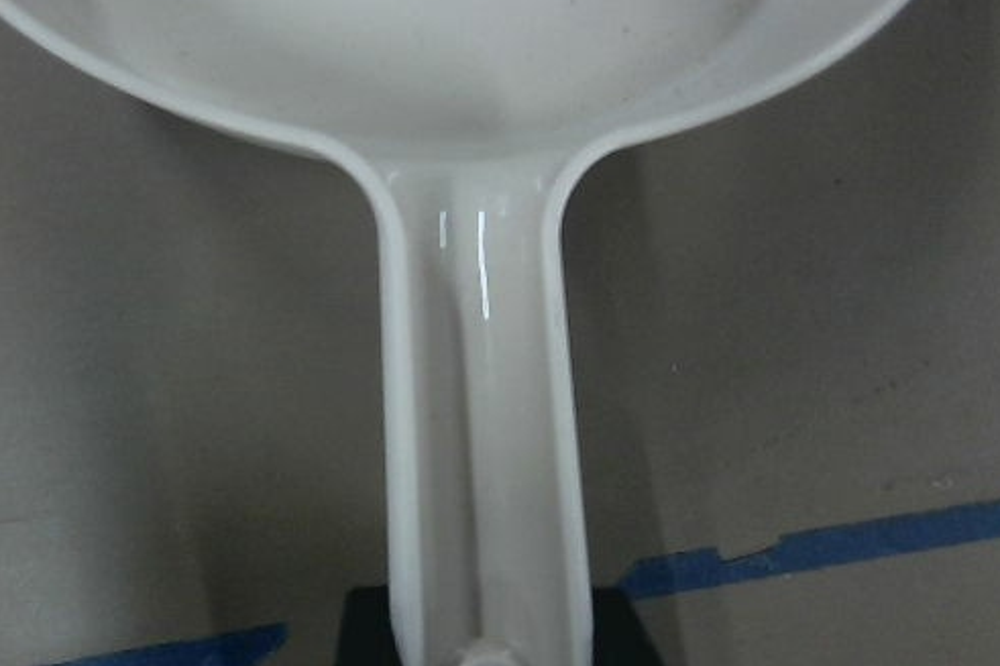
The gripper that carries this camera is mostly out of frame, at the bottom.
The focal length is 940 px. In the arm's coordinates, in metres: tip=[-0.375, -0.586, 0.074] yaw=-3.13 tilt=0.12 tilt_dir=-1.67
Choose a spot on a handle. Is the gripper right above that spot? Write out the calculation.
Handle: at (485, 508)
Where the gripper would land: (486, 651)
Gap right in the picture ≈ 0.000 m
Gap up in the picture ≈ 0.024 m
Picture right, in the arm's axes = (cos(yaw), sin(yaw)) = (cos(-3.13), sin(-3.13)) = (-1.000, -0.012)
Picture up, in the arm's axes = (-sin(yaw), cos(yaw)) = (0.012, -1.000)
Move = gap right × picture right + gap up × picture up = 0.000 × (-1.000, -0.012) + 0.024 × (0.012, -1.000) = (0.000, -0.024) m
Target = tip + move = (-0.375, -0.586) + (0.000, -0.024) = (-0.375, -0.610) m
Length of the move = √(0.000² + (-0.024)²) = 0.024 m
Lined up (within 0.02 m)? 0.024 ≥ 0.02, so no
